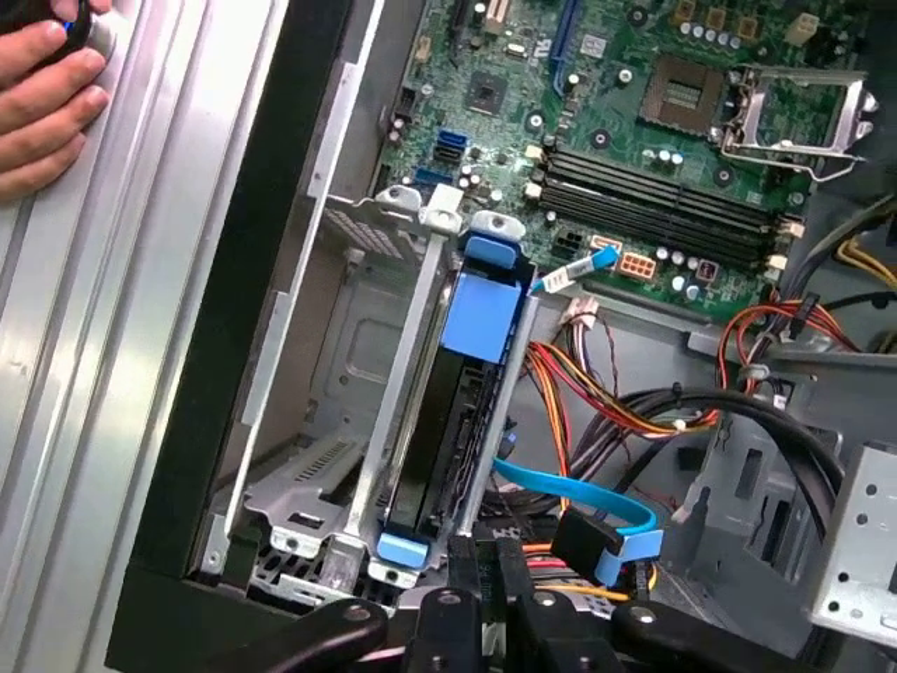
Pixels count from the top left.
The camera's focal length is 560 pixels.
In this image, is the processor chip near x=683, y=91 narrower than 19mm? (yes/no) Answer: no
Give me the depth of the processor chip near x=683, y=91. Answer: 318mm
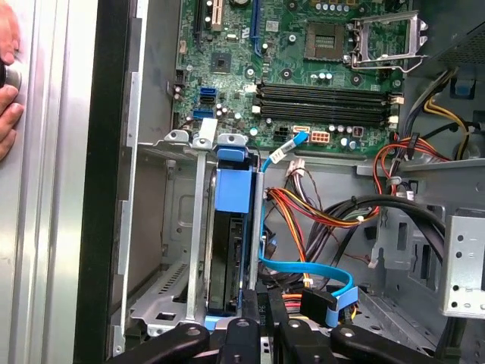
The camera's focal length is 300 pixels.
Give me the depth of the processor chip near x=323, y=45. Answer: 319mm
